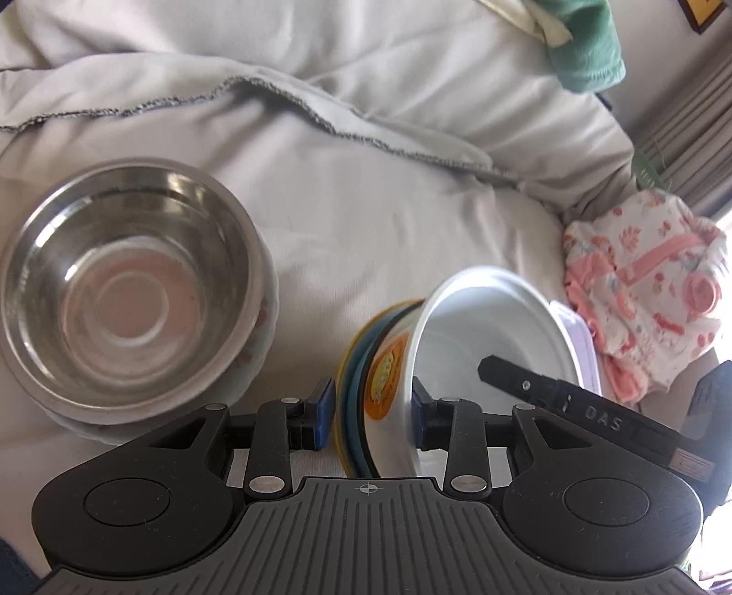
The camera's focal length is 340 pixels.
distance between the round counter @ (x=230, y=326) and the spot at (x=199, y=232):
Round counter not visible.
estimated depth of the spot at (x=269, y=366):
23 centimetres.
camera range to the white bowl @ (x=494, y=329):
19 centimetres.
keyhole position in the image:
Can't see any keyhole.
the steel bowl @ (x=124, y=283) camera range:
20 centimetres.
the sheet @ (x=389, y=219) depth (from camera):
36 centimetres.
